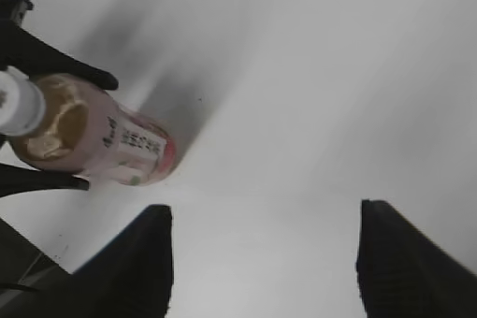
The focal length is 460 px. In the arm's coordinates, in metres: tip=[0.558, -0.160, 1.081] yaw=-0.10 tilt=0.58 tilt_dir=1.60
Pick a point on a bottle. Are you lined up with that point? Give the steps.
Bottle: pixel (101, 135)
Going straight down, the gripper lands at: (289, 217)
Error right in the image ≈ -0.112 m
Error up in the image ≈ 0.054 m
Image right, in the arm's axes = (cos(yaw), sin(yaw)) = (cos(-0.10), sin(-0.10)) = (0.995, -0.100)
Image up, in the arm's axes = (-sin(yaw), cos(yaw)) = (0.100, 0.995)
Move = error right · image right + error up · image up = -0.112 · (0.995, -0.100) + 0.054 · (0.100, 0.995) = (-0.106, 0.065) m
Goal = tip + move = (0.558, -0.160) + (-0.106, 0.065) = (0.452, -0.095) m
Length of the move = √((-0.106)² + 0.065²) = 0.124 m
Lined up (within 0.02 m)? 0.124 ≥ 0.02, so no
